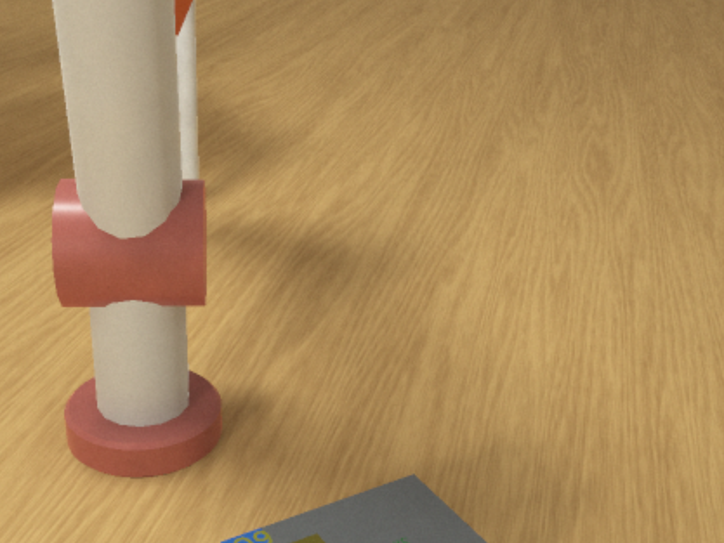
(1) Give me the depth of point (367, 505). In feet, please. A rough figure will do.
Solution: 2 ft
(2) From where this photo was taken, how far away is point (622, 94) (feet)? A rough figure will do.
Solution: 7 ft
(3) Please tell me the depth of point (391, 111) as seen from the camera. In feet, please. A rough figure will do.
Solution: 6 ft
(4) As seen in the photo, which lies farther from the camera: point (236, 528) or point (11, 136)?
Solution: point (11, 136)
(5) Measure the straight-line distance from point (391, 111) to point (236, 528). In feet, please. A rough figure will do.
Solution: 4 ft
